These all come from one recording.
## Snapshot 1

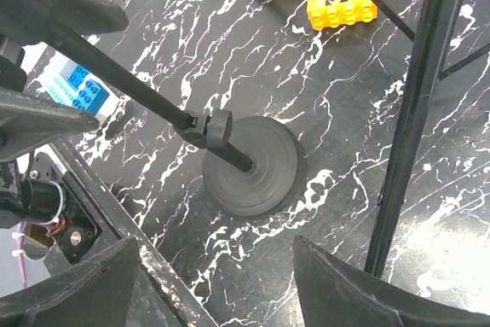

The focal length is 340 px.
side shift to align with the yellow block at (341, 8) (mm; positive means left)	-124
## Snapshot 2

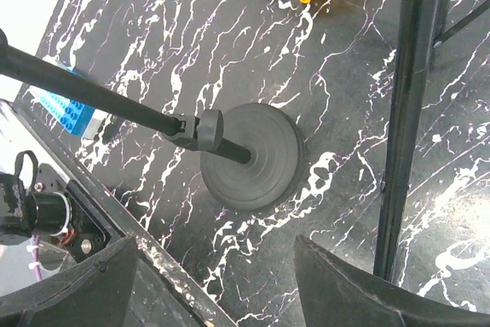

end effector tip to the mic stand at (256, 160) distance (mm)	220
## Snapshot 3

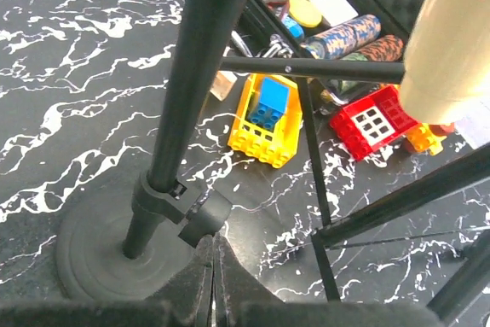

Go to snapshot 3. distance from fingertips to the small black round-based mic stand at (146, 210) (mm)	36
